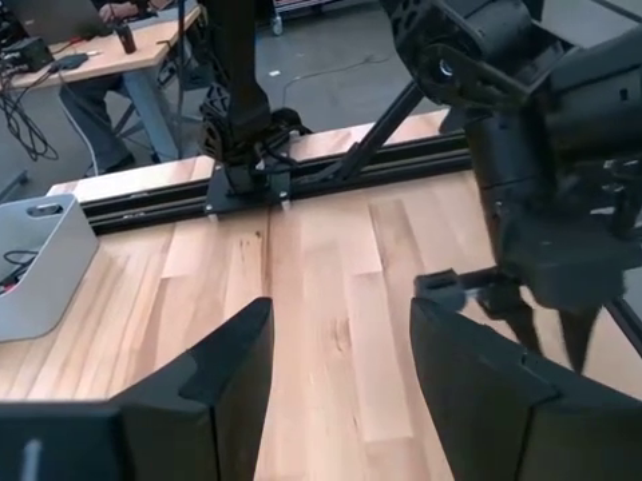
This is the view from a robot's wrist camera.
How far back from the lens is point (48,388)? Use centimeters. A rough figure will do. Close to 45 centimeters.
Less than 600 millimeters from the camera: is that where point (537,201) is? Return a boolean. true
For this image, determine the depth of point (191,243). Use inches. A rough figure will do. I'd say 23 inches.
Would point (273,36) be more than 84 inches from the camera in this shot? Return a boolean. true
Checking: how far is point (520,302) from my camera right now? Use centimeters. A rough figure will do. Depth: 32 centimeters.
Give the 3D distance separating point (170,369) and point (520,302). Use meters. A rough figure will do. About 0.30 meters, straight-line.
